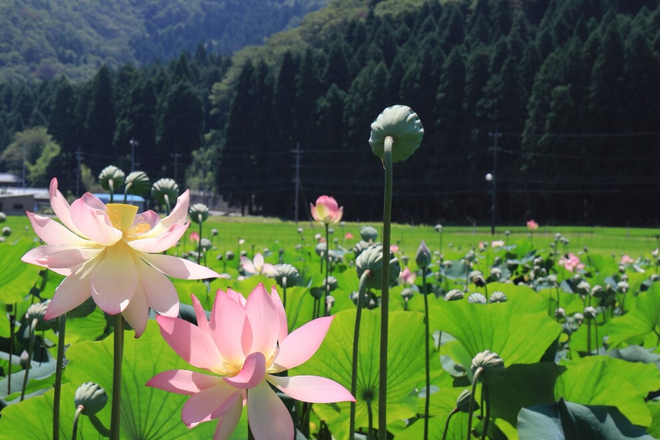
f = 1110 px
What's the range from the camera to the green seed pod seen at 397,132?
Answer: 1.56 m.
what is distance of the tall green stem seen at 384,311 to the camera
Answer: 1.55 m.
For my lab report, what is the width of the green seed pod seen at 397,132?
Answer: 0.08 m.
